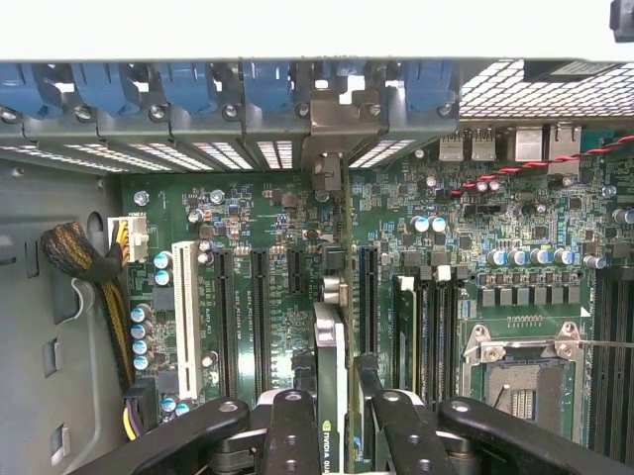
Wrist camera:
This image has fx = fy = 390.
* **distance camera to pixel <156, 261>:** 21.1 cm.
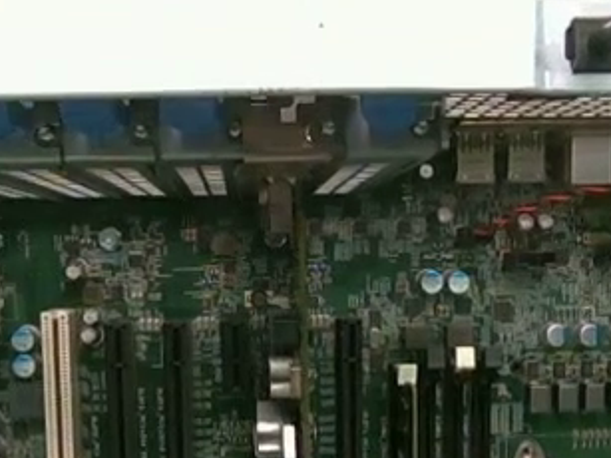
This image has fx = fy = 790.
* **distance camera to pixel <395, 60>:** 13.6 cm.
